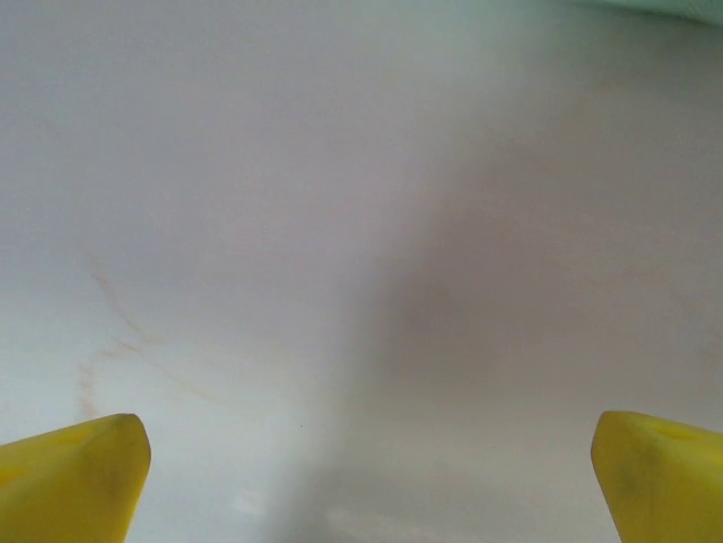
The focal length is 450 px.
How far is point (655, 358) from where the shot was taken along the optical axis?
0.165 meters

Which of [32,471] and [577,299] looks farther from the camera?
[577,299]

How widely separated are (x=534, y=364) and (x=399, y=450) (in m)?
0.060

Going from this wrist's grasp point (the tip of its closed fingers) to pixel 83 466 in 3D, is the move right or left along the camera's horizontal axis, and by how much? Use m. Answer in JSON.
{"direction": "left", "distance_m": 0.049}

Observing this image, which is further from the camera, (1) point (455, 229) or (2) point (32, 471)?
(1) point (455, 229)

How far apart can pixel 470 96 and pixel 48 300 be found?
0.588 feet

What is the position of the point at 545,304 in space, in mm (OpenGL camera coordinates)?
(69, -13, -166)

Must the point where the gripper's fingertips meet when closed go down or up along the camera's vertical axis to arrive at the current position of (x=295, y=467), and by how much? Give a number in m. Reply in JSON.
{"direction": "down", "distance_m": 0.039}

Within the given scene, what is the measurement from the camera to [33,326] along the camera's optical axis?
16.9cm

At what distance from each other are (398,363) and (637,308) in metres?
0.093

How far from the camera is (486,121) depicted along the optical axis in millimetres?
168

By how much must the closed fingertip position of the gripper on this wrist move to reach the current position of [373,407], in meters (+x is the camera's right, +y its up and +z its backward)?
(0.003, -0.016, -0.073)

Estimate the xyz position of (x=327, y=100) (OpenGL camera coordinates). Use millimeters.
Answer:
(-13, 65, -169)

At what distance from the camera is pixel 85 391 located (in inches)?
6.61

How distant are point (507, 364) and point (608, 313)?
4.3 cm

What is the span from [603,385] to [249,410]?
0.134 metres

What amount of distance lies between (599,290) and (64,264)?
8.01 inches

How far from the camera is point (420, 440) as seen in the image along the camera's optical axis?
16.6 centimetres

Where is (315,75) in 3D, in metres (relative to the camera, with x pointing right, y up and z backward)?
(-0.018, 0.075, -0.169)

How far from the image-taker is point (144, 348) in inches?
6.62

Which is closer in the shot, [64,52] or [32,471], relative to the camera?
[32,471]

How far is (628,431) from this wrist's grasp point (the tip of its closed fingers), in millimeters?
50

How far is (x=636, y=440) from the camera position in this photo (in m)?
0.080

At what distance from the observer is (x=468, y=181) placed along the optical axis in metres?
0.167

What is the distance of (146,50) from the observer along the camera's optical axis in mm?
170
